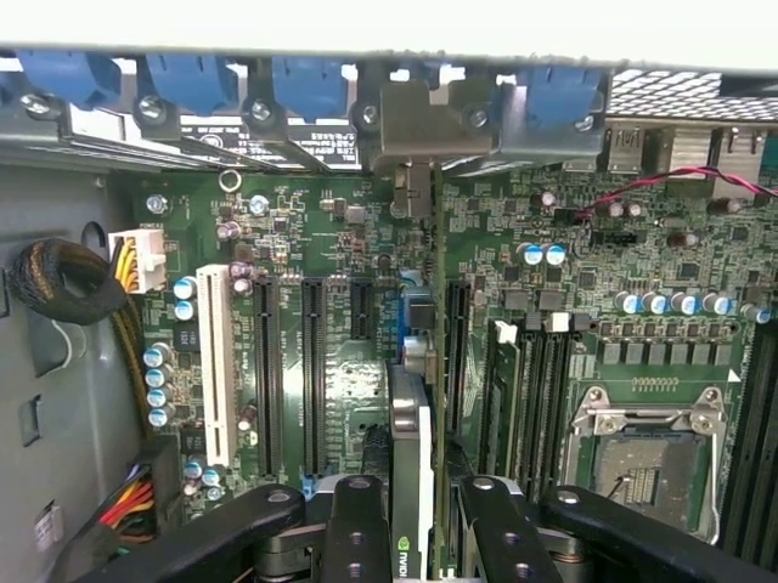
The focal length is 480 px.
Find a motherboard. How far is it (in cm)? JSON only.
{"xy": [598, 324], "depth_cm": 21.3}
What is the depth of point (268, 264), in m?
0.203
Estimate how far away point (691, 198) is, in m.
0.203
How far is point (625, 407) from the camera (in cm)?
22.1
